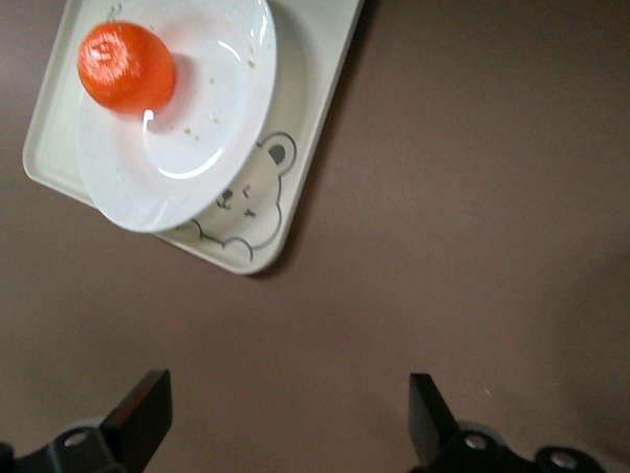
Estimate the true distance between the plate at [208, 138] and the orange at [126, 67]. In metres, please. 0.083 metres
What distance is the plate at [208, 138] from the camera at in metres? 0.338 metres
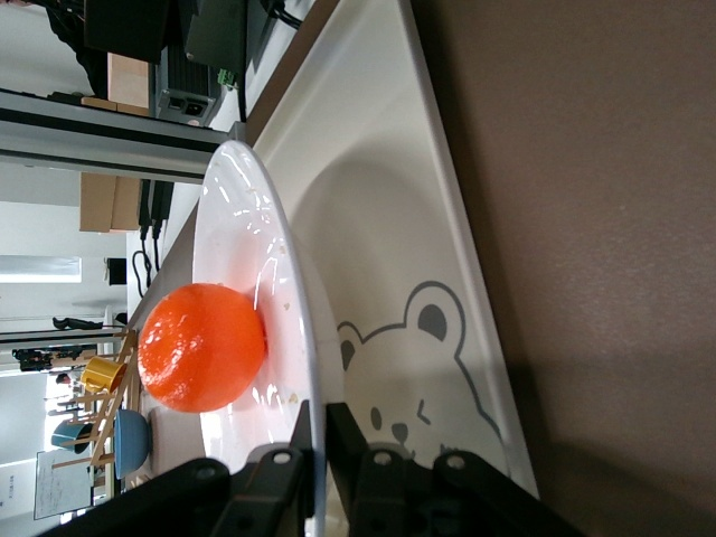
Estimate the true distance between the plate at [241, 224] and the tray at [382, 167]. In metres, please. 0.092 metres
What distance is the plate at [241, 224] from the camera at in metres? 0.249 metres
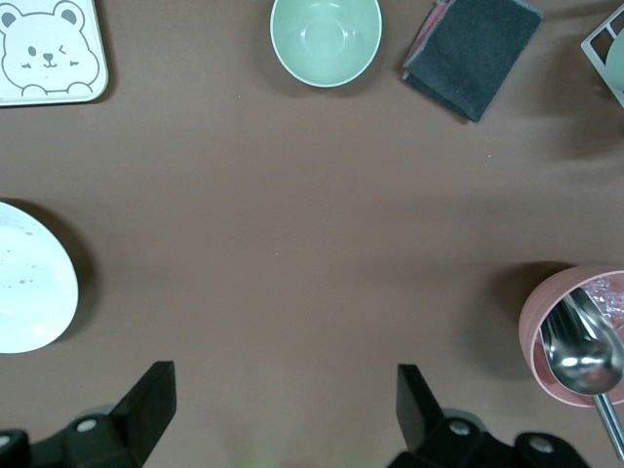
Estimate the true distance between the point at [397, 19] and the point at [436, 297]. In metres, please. 0.377 metres
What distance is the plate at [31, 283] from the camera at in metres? 0.536 metres
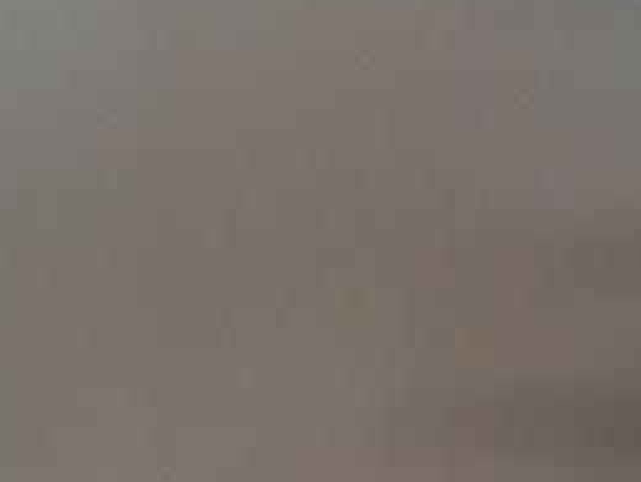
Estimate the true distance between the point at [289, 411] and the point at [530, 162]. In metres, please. 0.188 metres
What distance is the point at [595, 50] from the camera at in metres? 0.493 metres
